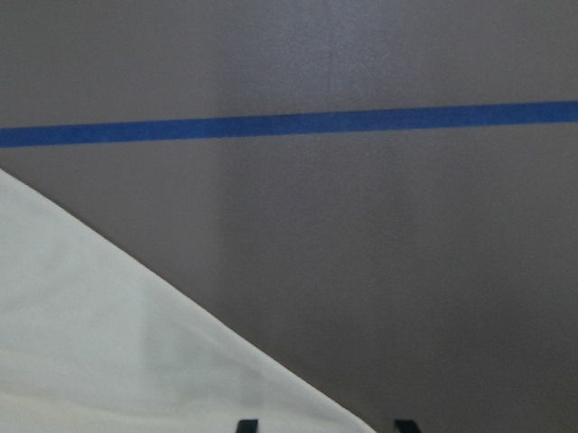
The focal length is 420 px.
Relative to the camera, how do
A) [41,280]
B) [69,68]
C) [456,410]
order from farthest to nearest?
[69,68], [41,280], [456,410]

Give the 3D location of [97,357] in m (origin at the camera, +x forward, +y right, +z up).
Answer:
(0.180, -0.083, -0.062)

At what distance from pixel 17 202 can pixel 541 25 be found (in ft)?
0.858

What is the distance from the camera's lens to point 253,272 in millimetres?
183

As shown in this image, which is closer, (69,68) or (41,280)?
(41,280)

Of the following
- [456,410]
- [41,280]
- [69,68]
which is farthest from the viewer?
[69,68]

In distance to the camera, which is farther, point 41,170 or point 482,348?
point 41,170

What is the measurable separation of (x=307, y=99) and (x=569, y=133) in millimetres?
118

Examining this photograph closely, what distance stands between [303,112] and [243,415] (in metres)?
0.135

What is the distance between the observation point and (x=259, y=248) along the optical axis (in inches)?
7.29

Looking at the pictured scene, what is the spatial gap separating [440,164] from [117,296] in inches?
6.11

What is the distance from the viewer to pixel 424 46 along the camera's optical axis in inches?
7.79

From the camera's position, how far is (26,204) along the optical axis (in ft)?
0.645

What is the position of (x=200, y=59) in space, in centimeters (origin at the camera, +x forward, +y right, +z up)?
(20.5, -4.3, 7.6)

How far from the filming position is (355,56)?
19.9 cm

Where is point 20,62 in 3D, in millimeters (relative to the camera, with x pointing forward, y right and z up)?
(213, -138, 78)

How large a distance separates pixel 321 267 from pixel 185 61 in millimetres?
121

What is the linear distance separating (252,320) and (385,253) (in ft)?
0.211

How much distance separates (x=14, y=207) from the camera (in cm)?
19.7

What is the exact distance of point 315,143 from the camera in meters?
0.192

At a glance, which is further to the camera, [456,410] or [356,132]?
[356,132]

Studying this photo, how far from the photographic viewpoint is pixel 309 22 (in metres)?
0.204

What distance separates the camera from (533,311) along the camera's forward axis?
17.2cm
